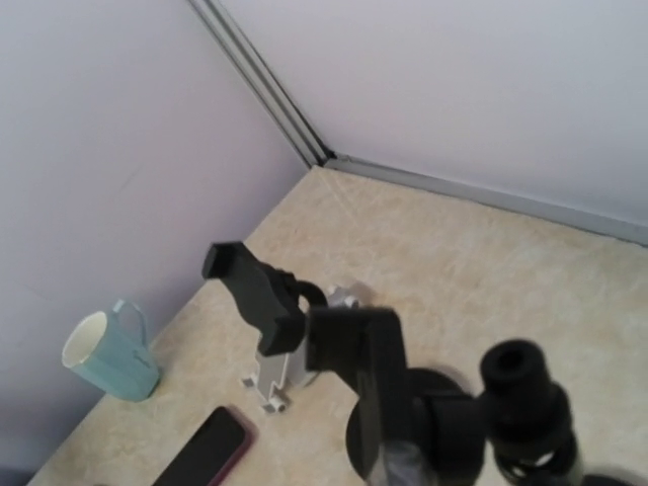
[INFO] red-cased phone position in the image: column 208, row 450
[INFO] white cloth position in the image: Not in view.
[INFO] pixel column 143, row 451 observed depth: 580 millimetres.
[INFO] the teal mug at column 106, row 354 / pixel column 235, row 469 distance: 214 millimetres.
